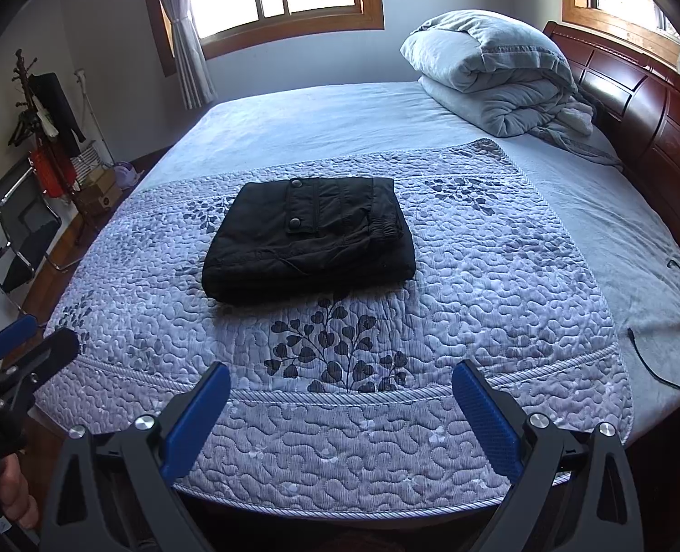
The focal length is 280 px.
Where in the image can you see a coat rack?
(26, 89)

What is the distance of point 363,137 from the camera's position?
2.696 ft

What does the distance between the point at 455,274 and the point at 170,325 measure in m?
0.485

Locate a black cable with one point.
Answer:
(645, 364)

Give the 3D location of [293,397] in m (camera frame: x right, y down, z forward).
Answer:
(-0.061, 0.160, 0.337)

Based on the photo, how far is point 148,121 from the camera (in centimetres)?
177.4

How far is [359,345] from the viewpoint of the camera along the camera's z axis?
37.3cm

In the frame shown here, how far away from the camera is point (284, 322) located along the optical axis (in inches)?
15.94

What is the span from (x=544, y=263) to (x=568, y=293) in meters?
0.078

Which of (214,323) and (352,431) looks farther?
(214,323)

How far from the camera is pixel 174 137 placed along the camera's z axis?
1.948m

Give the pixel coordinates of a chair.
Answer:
(18, 233)

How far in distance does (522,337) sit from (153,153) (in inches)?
119.76

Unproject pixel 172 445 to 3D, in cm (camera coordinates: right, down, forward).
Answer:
(-5.5, 5.5, 6.6)

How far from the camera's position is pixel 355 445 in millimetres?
290

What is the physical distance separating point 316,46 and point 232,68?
66.0cm

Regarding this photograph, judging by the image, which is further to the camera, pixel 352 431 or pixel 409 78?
pixel 409 78

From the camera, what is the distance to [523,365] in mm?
318

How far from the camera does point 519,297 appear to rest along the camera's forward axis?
377mm

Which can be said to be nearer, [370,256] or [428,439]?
[428,439]
